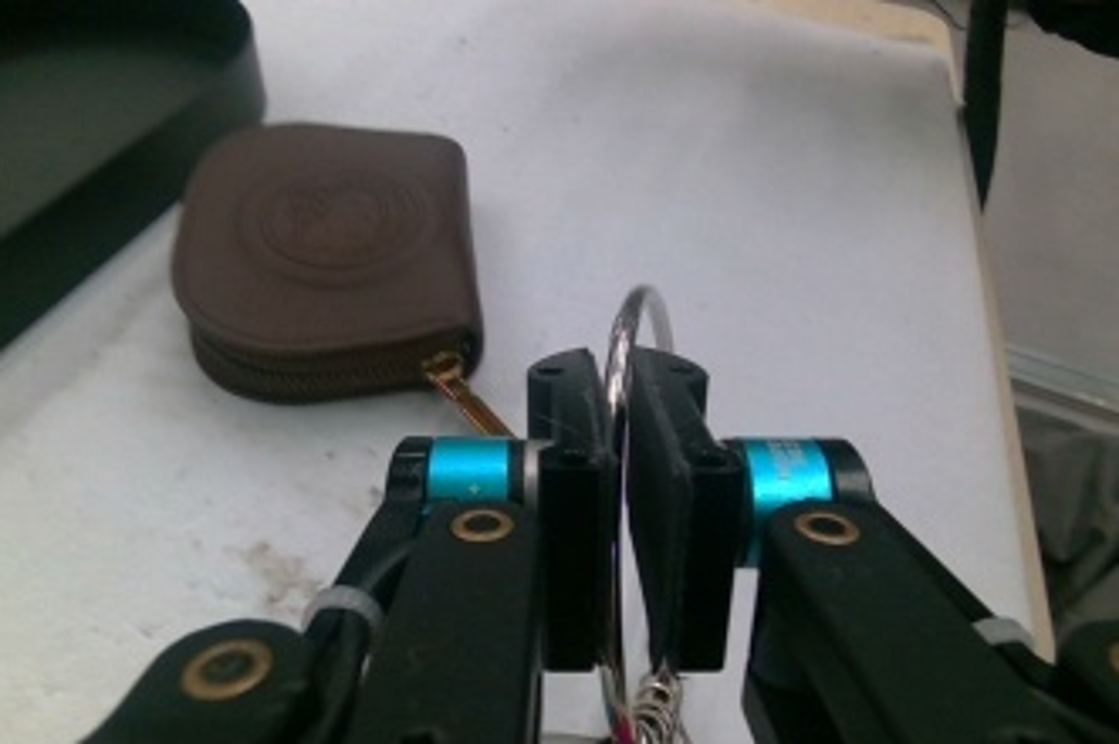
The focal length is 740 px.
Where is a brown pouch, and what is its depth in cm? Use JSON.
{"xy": [322, 262], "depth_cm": 20.4}
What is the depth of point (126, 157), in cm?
23.1
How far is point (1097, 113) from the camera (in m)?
1.843
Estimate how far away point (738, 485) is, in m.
0.081
